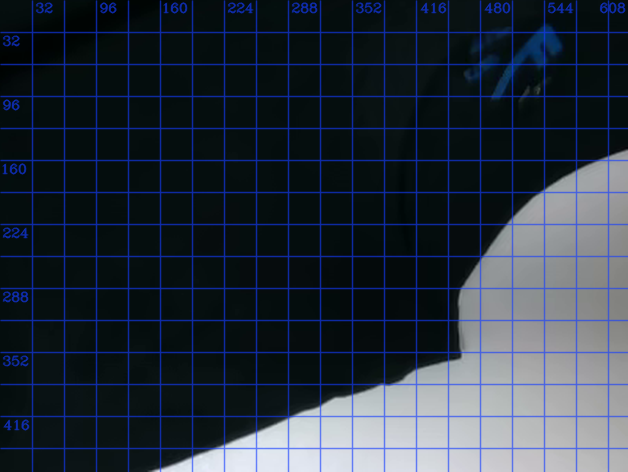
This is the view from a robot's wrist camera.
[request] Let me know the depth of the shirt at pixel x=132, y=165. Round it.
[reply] Relative to the camera, the shirt at pixel x=132, y=165 sits at a depth of 12 inches.
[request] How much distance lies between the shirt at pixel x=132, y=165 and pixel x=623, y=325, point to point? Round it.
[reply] Measured point to point, the shirt at pixel x=132, y=165 and pixel x=623, y=325 are 7 inches apart.
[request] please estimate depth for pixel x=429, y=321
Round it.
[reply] From the viewpoint of this photo, pixel x=429, y=321 is 13 inches away.
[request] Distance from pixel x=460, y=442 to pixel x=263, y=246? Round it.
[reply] Between pixel x=263, y=246 and pixel x=460, y=442, the distance is 4 inches.
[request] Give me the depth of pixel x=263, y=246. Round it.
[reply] In this image, the depth of pixel x=263, y=246 is roughly 12 inches.
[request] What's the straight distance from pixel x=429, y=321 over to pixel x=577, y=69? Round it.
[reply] Measured point to point, pixel x=429, y=321 and pixel x=577, y=69 are 4 inches apart.
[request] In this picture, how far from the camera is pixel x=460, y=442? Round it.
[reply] Pixel x=460, y=442 lies at roughly 13 inches from the camera.
